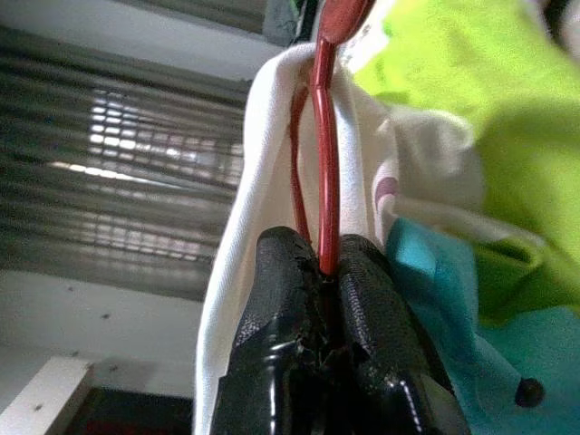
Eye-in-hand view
What's the range from the camera to point <274, 109>?
[a] 5.9 cm
[b] 10.4 cm
[c] 3.4 cm
-> b
Compute the depth of point <367, 310> in camera coordinates.
[a] 6.6 cm
[b] 4.2 cm
-> a
What's the distance from my viewpoint to point <300, 280>?
[a] 6.9 cm
[b] 4.4 cm
[c] 10.7 cm
-> a
Kindly provide the distance between point <280, 287> and point <274, 109>.
[a] 12.1 cm
[b] 1.3 cm
[c] 2.7 cm
[d] 5.7 cm
-> d
Between point <280, 287> and point <373, 133>, how much farther out is the latter?
[a] 8.5 cm
[b] 3.7 cm
[c] 5.6 cm
[d] 12.9 cm
-> c
How far back from the lens is point <449, 285>?
[a] 5.7 cm
[b] 8.8 cm
-> b
How far is point <367, 310> from point <449, 285>?
[a] 6.1 cm
[b] 3.3 cm
-> b
